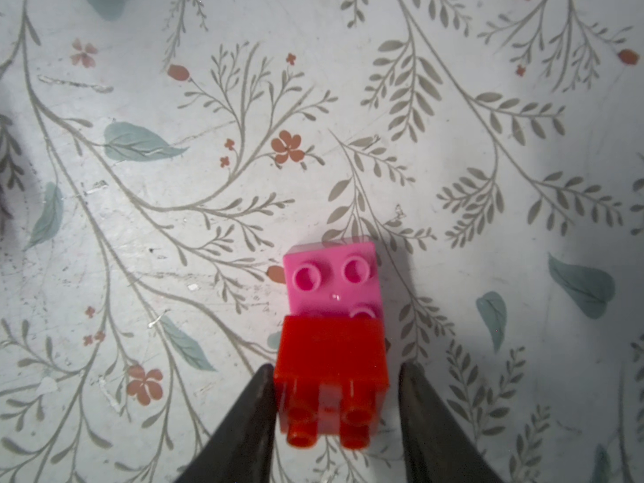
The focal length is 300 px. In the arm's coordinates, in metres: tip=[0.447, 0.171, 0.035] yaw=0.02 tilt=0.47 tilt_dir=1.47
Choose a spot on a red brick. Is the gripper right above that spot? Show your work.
Red brick: at (333, 357)
Where the gripper would land: (342, 382)
Offset right in the image ≈ -0.003 m
Offset up in the image ≈ 0.012 m
Image right, in the arm's axes = (cos(yaw), sin(yaw)) = (cos(0.02), sin(0.02)) = (1.000, 0.020)
Image up, in the arm's axes = (-sin(yaw), cos(yaw)) = (-0.020, 1.000)
Move = offset right × image right + offset up × image up = -0.003 × (1.000, 0.020) + 0.012 × (-0.020, 1.000) = (-0.003, 0.012) m
Target = tip + move = (0.447, 0.171) + (-0.003, 0.012) = (0.444, 0.183) m
Distance to move = √((-0.003)² + 0.012²) = 0.012 m
Lined up (within 0.02 m)? 0.012 < 0.02, so yes
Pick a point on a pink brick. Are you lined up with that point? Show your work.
Pink brick: at (333, 275)
Where the gripper would land: (342, 382)
Offset right in the image ≈ -0.002 m
Offset up in the image ≈ 0.031 m
Image right, in the arm's axes = (cos(yaw), sin(yaw)) = (cos(0.02), sin(0.02)) = (1.000, 0.020)
Image up, in the arm's axes = (-sin(yaw), cos(yaw)) = (-0.020, 1.000)
Move = offset right × image right + offset up × image up = -0.002 × (1.000, 0.020) + 0.031 × (-0.020, 1.000) = (-0.003, 0.031) m
Target = tip + move = (0.447, 0.171) + (-0.003, 0.031) = (0.444, 0.202) m
Distance to move = √((-0.003)² + 0.031²) = 0.031 m
Lined up (within 0.02 m)? 0.031 ≥ 0.02, so no
